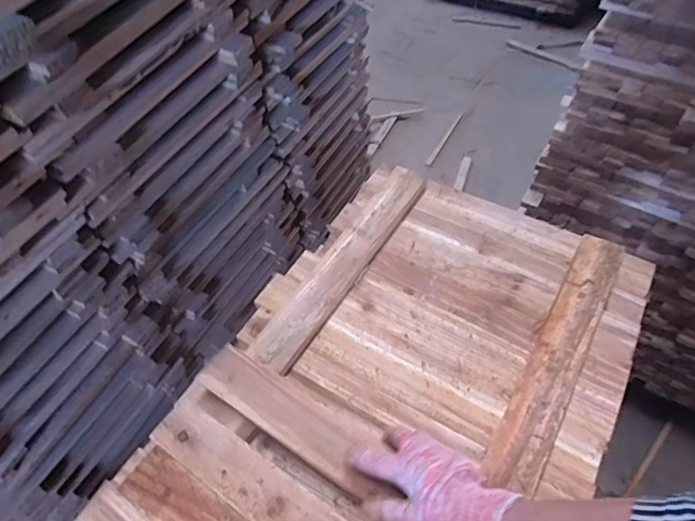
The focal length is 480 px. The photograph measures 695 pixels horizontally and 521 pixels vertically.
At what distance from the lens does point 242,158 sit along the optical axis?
1.194m

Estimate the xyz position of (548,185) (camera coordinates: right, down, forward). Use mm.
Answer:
(516, -193, 1234)

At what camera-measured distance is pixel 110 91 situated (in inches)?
30.13

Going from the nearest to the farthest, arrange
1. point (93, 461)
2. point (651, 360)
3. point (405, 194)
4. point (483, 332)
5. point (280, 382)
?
point (280, 382) → point (483, 332) → point (405, 194) → point (93, 461) → point (651, 360)

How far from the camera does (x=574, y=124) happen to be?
1113 mm

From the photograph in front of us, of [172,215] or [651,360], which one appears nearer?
[172,215]

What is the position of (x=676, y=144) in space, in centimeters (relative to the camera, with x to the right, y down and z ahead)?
(70.1, -24.7, 102.4)

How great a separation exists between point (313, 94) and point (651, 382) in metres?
1.374

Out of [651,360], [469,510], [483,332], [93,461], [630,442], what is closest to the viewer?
[469,510]

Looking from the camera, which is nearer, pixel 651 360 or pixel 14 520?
pixel 14 520

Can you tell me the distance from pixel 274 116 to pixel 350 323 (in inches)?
28.99

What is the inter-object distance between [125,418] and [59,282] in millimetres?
467

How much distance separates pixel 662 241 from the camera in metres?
1.166

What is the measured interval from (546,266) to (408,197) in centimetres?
25.5

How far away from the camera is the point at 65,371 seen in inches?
37.06

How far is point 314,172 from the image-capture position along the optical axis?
1.547 meters

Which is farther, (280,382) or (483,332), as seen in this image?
(483,332)

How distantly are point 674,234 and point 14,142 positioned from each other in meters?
1.335

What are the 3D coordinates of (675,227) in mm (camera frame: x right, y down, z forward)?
(775, -78, 1136)

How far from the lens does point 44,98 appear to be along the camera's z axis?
0.664 metres

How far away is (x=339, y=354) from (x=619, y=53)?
852 mm

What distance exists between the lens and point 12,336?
0.803 m

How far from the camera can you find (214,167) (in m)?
1.110
